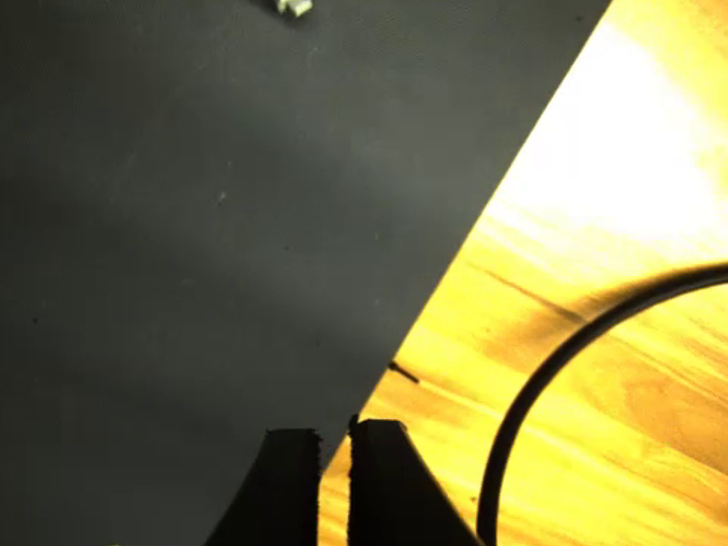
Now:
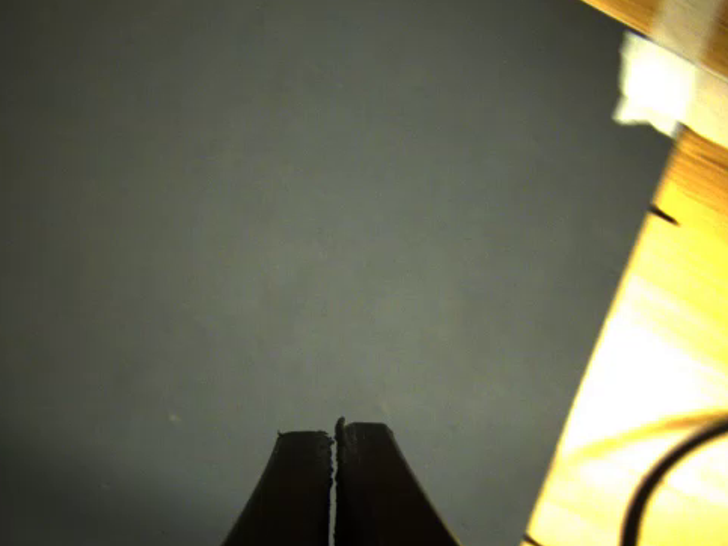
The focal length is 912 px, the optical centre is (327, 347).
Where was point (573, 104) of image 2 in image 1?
out of view
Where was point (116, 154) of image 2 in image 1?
out of view
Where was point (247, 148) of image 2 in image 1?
out of view
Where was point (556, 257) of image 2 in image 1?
out of view
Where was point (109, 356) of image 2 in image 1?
out of view
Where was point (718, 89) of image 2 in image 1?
out of view
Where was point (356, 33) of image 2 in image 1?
out of view
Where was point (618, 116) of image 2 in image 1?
out of view
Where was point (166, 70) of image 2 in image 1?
out of view
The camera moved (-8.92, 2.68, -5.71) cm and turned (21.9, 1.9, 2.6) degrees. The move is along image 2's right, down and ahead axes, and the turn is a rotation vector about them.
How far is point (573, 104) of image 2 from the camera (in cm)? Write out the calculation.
Match in image 1: out of view, so can't triangulate
Estimated depth ≈ 34.8 cm
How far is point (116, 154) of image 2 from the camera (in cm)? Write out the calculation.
Match in image 1: out of view, so can't triangulate
Estimated depth ≈ 32.5 cm
